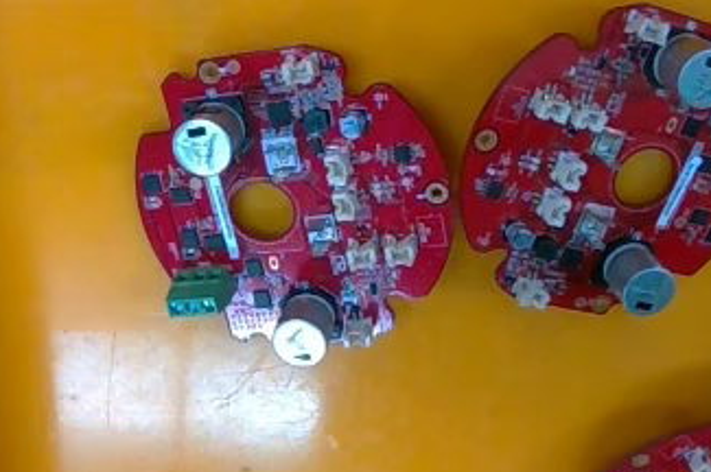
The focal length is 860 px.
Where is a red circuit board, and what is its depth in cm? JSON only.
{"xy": [390, 178], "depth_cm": 23.7}
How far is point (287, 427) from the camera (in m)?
0.286
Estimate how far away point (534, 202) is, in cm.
24.0
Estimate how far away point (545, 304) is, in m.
0.254
